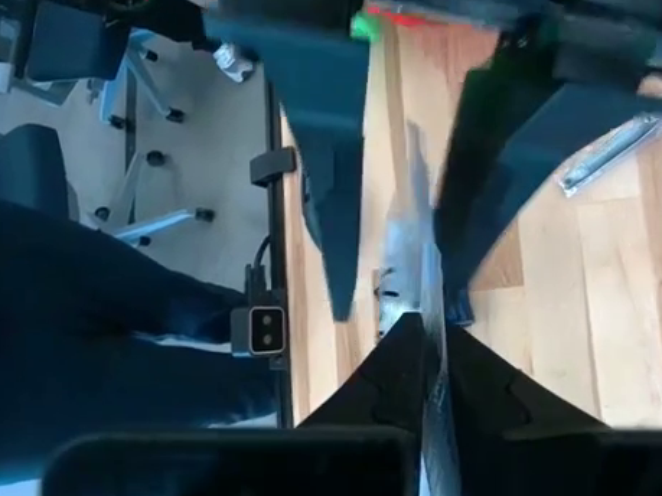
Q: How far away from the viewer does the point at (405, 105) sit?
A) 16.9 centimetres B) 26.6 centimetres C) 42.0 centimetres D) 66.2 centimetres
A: C) 42.0 centimetres
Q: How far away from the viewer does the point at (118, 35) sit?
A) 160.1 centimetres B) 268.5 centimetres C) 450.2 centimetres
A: A) 160.1 centimetres
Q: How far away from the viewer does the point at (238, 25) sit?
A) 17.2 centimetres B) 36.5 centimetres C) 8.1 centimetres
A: C) 8.1 centimetres
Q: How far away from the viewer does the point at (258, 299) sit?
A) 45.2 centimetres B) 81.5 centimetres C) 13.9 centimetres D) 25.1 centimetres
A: A) 45.2 centimetres
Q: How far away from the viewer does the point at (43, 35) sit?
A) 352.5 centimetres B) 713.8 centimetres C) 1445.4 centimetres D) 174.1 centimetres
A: D) 174.1 centimetres
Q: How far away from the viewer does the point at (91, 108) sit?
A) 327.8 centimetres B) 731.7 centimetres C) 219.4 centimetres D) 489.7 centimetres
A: C) 219.4 centimetres
